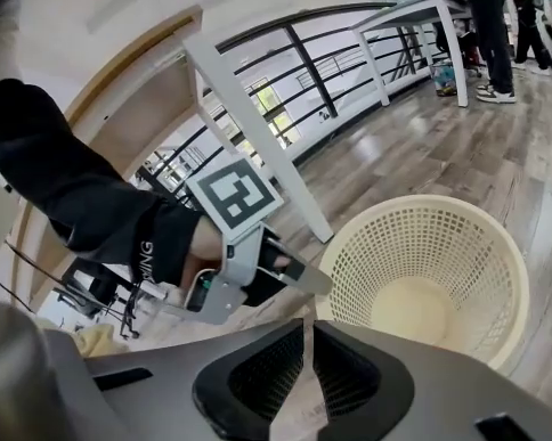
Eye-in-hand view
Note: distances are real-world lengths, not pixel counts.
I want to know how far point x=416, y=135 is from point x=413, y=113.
About 39.1 centimetres.

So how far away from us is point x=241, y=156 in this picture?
About 16.4 centimetres.

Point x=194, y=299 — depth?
About 15.1 centimetres.

